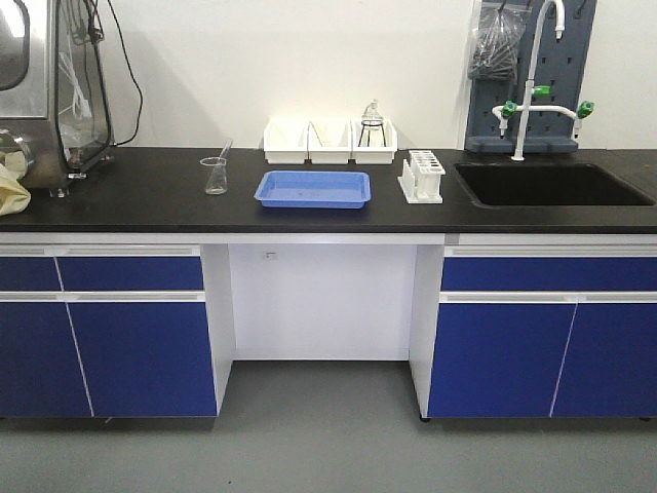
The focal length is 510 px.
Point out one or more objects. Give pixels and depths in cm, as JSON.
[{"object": "clear glass test tube", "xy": [228, 140], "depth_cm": 196.9}, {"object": "blue plastic tray", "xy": [302, 186], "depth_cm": 162.4}, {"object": "clear plastic bag", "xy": [497, 28], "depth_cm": 177.7}, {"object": "stainless steel glove box", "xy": [55, 116], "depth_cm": 139.3}, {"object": "cream rubber glove", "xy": [14, 197], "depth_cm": 138.2}, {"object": "white test tube rack", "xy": [420, 181], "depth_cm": 147.3}]
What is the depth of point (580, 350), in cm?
151.2
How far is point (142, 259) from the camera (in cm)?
140.1
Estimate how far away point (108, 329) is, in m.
1.50
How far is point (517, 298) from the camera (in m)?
1.46
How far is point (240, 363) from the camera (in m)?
1.97
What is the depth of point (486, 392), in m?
1.59
